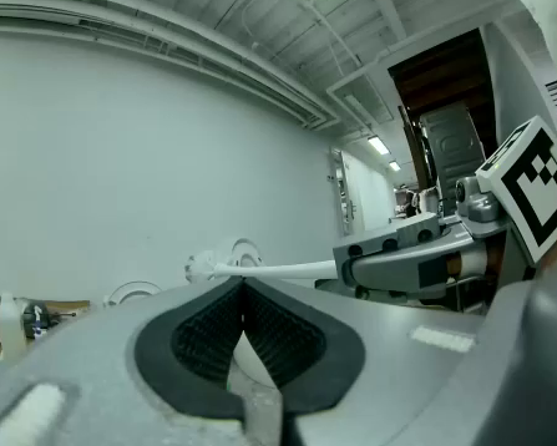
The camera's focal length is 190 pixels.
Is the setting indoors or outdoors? Indoors
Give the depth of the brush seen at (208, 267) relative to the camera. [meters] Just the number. 0.29
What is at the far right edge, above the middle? A black and white marker cube
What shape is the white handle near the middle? It is a long, thin, straight rod.
